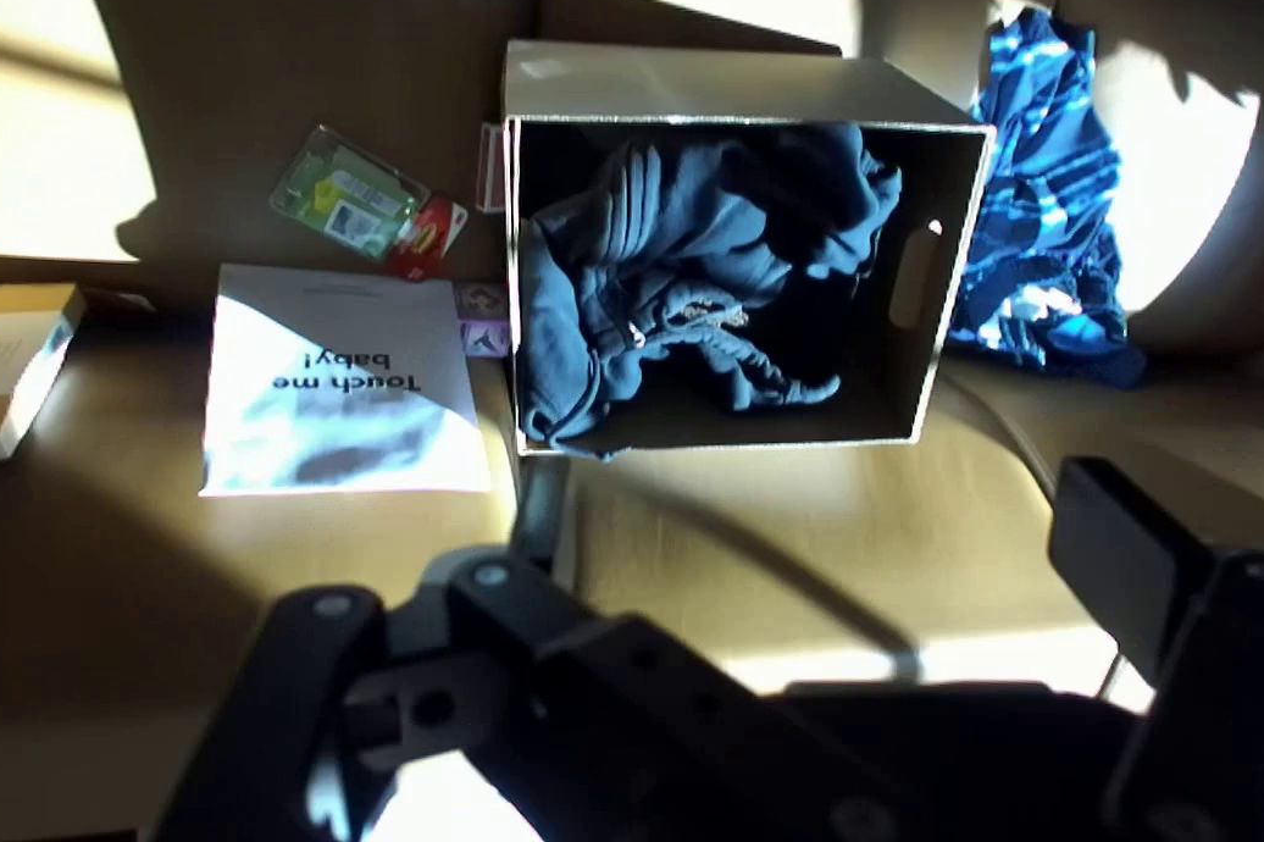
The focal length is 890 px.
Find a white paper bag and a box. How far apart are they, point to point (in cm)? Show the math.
White paper bag: at (347, 366), depth ≈ 85.3 cm
Box: at (671, 87), depth ≈ 74.5 cm
Offset in the image plane ≈ 38.2 cm
Depth offset = 85.3 − 74.5 = 10.8 cm
Straight-line distance = √(offset in the image plane² + depth offset²) = √(38.2² + 10.8²) = 39.7 cm
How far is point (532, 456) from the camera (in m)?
0.856
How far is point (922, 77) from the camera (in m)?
0.990
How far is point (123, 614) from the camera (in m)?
0.685
